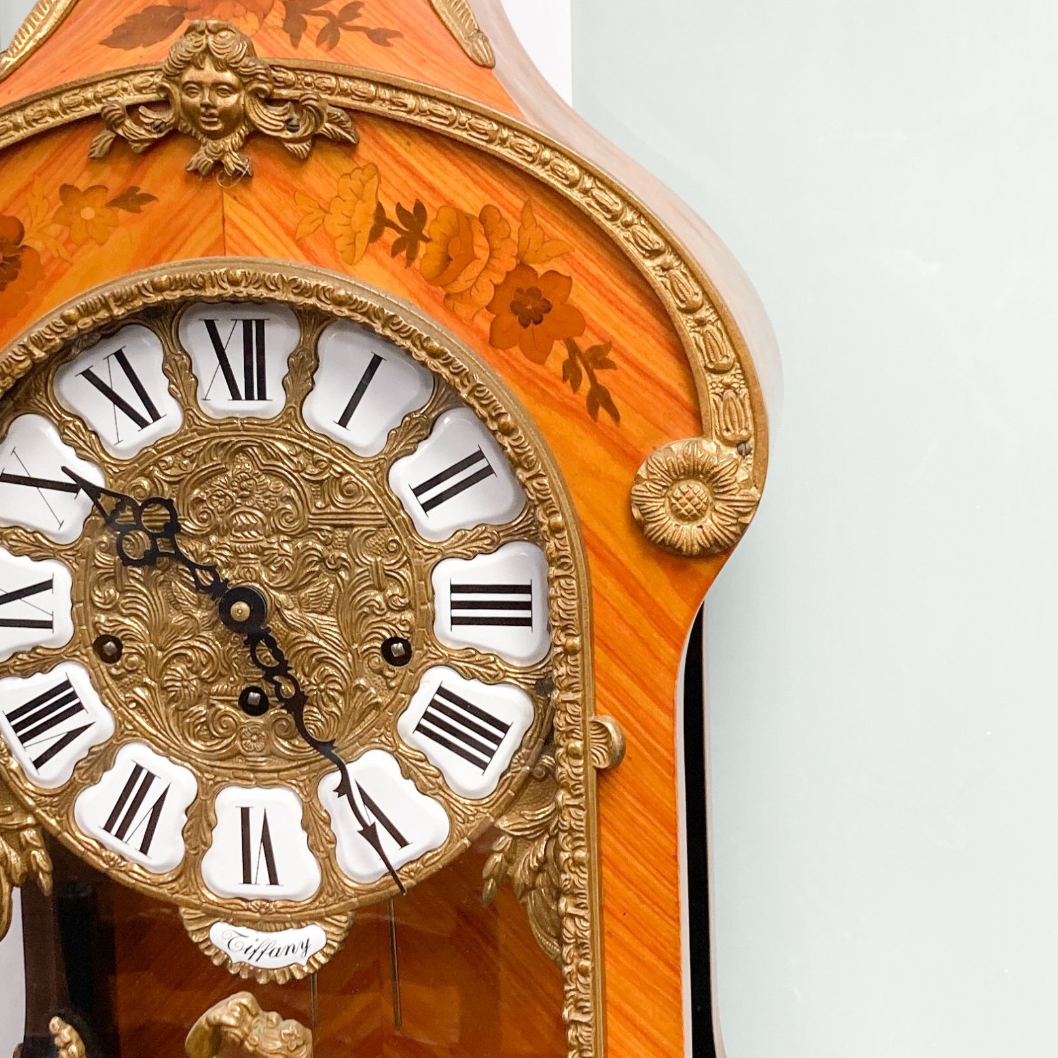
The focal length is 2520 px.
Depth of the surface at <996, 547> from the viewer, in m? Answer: 0.927 metres
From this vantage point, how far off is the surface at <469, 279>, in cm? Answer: 74.3 centimetres
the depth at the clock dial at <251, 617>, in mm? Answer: 758 millimetres
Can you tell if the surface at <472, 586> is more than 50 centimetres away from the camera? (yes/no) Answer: Yes
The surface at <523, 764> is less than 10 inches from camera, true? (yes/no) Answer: No
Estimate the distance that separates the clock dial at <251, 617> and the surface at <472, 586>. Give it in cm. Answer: 6.7 centimetres
